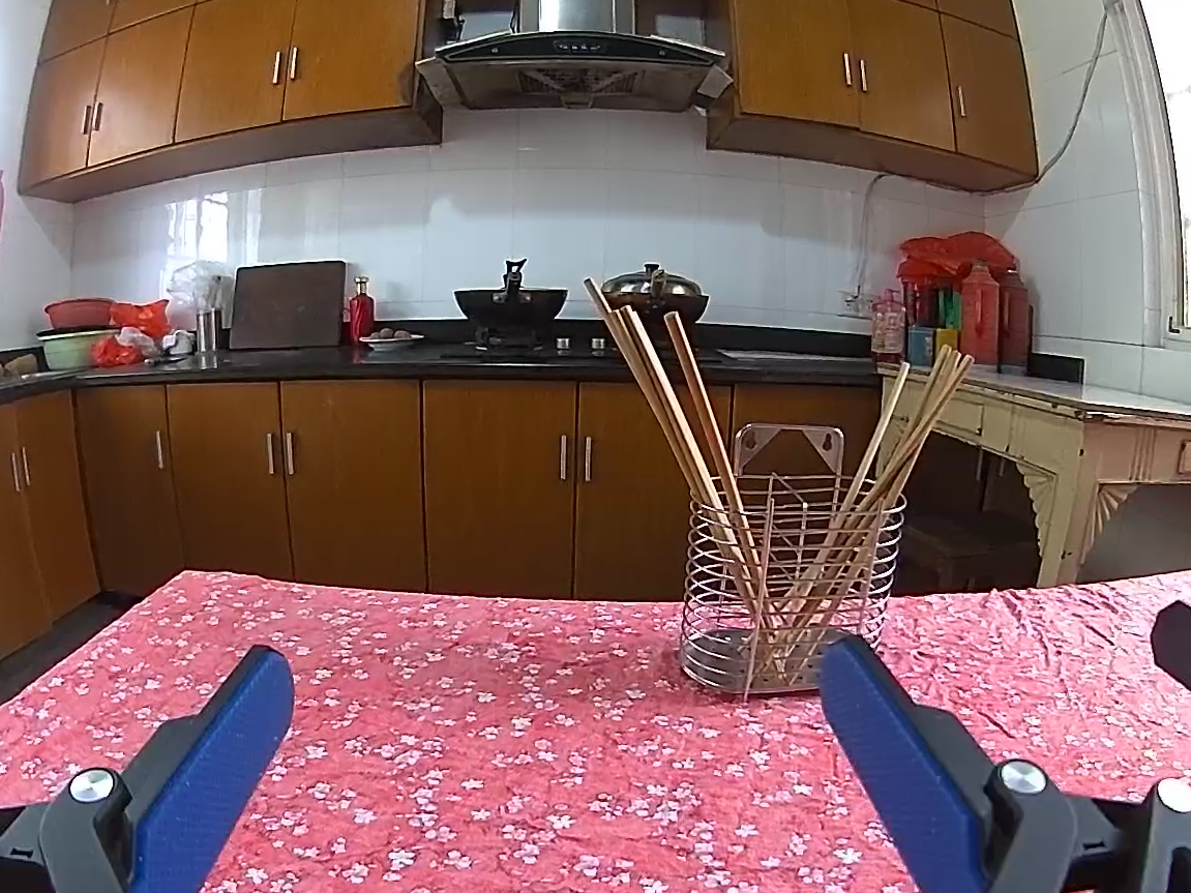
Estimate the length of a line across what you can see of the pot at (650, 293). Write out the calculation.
True size ≈ 23.7 cm
Edges: (622, 275), (696, 320)
Size in pixels = √((696 - 622)² + (320 - 275)²) = 87 px
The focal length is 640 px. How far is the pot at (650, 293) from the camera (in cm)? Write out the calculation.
Depth = focal length × true size / size in pixels = 640 × 23.7 / 87 = 174.3 cm
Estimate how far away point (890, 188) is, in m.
1.887
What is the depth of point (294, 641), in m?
0.431
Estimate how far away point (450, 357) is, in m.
1.560
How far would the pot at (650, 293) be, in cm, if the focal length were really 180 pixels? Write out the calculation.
Depth = focal length × true size / size in pixels = 180 × 23.7 / 87 = 49.0 cm
